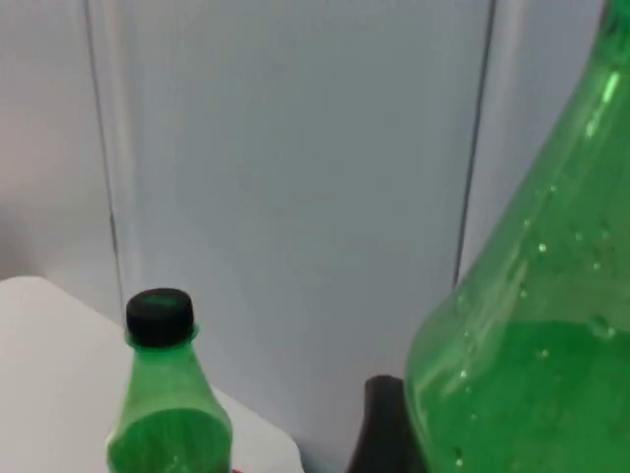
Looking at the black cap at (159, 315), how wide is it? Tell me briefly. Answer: A grasp on the black cap at (159, 315) requires a jaw opening of about 0.029 m.
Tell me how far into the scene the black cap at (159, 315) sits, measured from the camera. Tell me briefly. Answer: Measured from the camera, the black cap at (159, 315) is 0.268 m away.
